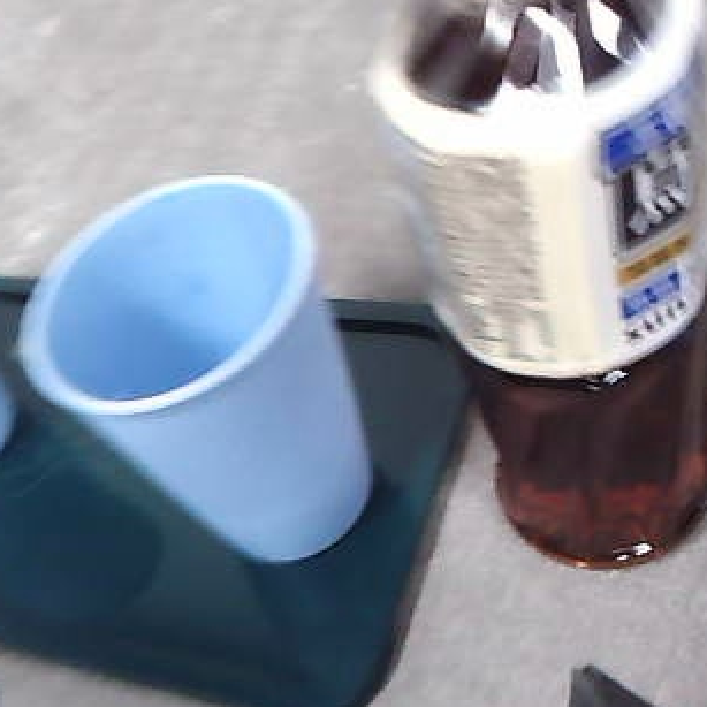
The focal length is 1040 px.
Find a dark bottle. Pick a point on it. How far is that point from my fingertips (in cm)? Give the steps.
Where the fingertips would meet: at (289, 706), depth ≈ 12.3 cm
Dark bottle: at (563, 231), depth ≈ 21.0 cm
Ahead = object depth − fingertip depth = 21.0 − 12.3 = 8.7 cm
Right of the fingertips ≈ 5.6 cm
Down from the fingertips ≈ -7.5 cm
Total distance = √(ahead² + right² + down²) = √(8.7² + 5.6² + (-7.5)²) = 12.8 cm
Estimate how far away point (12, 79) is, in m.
0.572
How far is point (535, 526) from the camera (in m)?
0.316
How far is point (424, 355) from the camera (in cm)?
37.5
